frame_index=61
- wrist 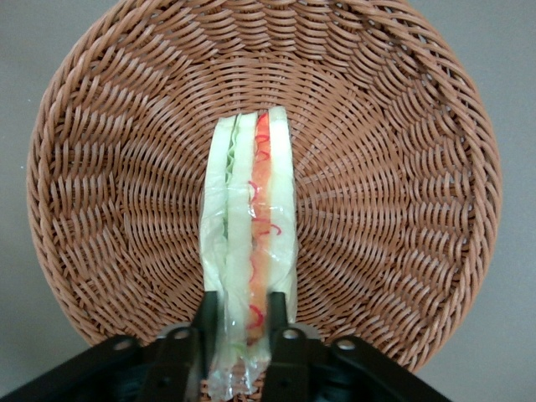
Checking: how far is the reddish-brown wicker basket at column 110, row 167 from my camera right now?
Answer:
23.9 centimeters
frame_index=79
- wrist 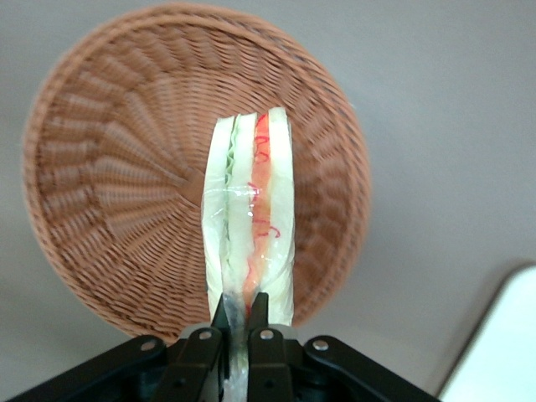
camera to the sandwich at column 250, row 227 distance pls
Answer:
16.3 centimeters
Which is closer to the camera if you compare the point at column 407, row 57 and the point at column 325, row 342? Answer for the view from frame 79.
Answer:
The point at column 325, row 342
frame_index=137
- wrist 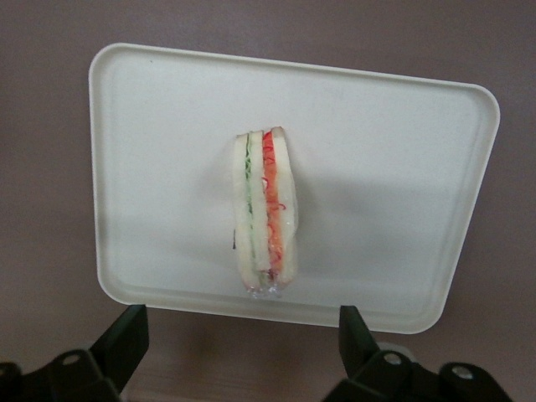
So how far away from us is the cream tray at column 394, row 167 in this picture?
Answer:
32.0 centimeters
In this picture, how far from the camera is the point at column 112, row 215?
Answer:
34.1 centimeters
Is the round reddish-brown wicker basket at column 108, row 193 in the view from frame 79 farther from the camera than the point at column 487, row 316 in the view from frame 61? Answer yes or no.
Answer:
Yes
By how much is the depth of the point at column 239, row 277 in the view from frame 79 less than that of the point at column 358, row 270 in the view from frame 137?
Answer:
20.1 centimeters
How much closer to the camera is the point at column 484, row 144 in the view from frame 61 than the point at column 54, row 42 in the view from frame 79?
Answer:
11.9 centimeters
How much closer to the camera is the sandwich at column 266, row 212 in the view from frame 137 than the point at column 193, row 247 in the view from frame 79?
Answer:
5.8 centimeters
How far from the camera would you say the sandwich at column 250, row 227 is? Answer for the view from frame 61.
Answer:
16.4 centimeters
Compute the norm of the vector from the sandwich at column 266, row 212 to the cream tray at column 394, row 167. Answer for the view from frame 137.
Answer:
14.3 centimeters
